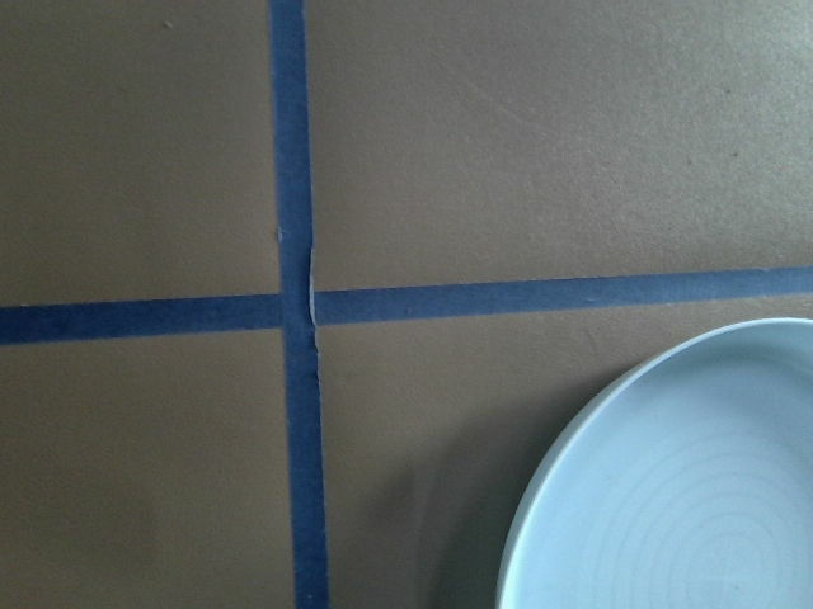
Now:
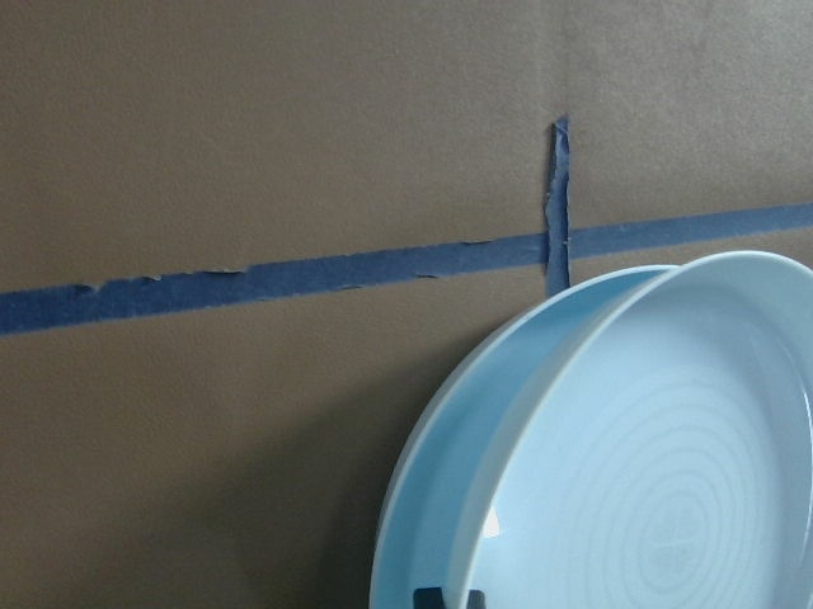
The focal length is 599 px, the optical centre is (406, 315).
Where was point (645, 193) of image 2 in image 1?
out of view
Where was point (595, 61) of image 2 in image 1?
out of view
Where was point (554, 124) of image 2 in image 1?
out of view
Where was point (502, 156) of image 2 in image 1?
out of view
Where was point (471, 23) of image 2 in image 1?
out of view
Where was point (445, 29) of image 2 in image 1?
out of view
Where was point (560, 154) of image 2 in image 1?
out of view
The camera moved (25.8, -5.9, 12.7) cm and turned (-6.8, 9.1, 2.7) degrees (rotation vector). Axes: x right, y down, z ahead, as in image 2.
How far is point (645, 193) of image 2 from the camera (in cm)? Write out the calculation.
Same point in image 1: out of view, so can't triangulate
Estimated depth ≈ 20.5 cm
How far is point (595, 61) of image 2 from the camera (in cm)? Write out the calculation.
Same point in image 1: out of view, so can't triangulate
Estimated depth ≈ 18.9 cm
